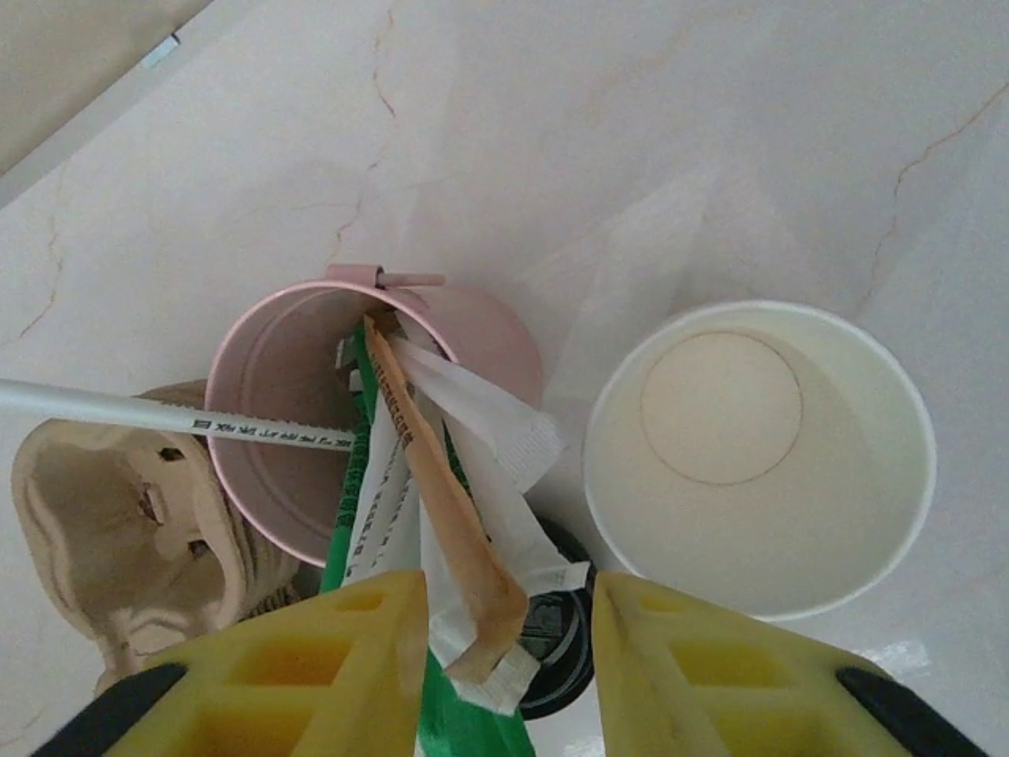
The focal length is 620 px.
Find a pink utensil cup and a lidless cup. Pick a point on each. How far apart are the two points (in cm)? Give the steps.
Pink utensil cup: at (282, 379), depth ≈ 23.5 cm
Lidless cup: at (757, 458), depth ≈ 24.4 cm
Gap across the image ≈ 18.7 cm
Depth gap = 24.4 - 23.5 = 0.9 cm
Straight-line distance = sqrt(gap across the image^2 + depth gap^2) = sqrt(18.7^2 + 0.9^2) = 18.7 cm
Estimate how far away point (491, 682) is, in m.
0.098
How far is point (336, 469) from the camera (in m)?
0.251
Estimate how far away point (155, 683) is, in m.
0.060
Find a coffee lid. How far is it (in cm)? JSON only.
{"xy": [557, 634], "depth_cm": 27.9}
